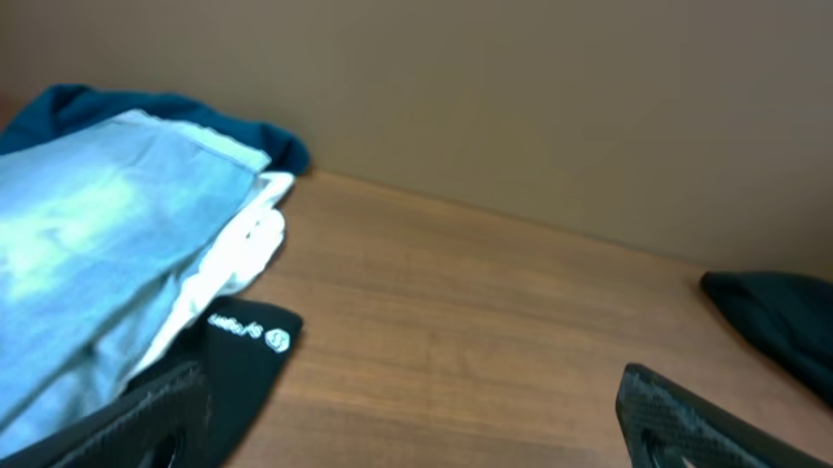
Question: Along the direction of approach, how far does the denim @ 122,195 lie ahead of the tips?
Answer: roughly 28.3 cm

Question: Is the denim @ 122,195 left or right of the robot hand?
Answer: left

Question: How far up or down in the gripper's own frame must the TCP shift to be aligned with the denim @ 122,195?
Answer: down by 6.2 cm

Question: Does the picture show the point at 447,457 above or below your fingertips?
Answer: below

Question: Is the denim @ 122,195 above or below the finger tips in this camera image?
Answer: above

